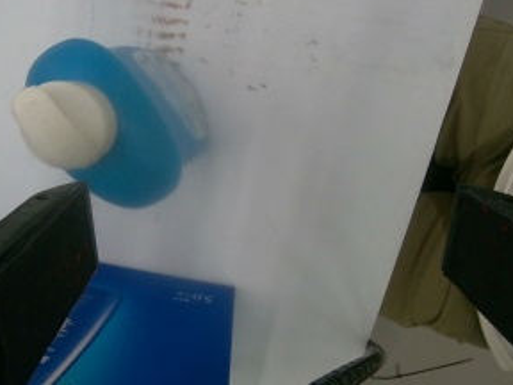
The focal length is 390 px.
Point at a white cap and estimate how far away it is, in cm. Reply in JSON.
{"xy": [63, 113], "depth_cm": 13.3}
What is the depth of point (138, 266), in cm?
36.3
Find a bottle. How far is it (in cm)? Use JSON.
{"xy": [107, 111], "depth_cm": 14.6}
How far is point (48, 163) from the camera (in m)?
0.144
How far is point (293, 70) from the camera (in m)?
0.319
